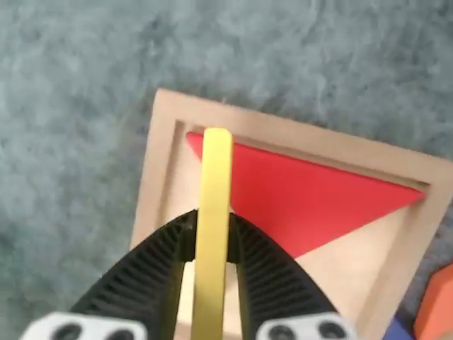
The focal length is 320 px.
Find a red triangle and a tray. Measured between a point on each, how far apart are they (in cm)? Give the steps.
Red triangle: pixel (304, 199), depth ≈ 13.4 cm
Tray: pixel (157, 156), depth ≈ 13.3 cm
Gap in the image plane ≈ 6.4 cm
Depth gap = 13.4 - 13.3 = 0.1 cm
Straight-line distance = sqrt(gap in the image plane^2 + depth gap^2) = sqrt(6.4^2 + 0.1^2) = 6.4 cm
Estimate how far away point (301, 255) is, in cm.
14.2
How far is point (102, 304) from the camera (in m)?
0.081
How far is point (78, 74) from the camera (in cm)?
13.8
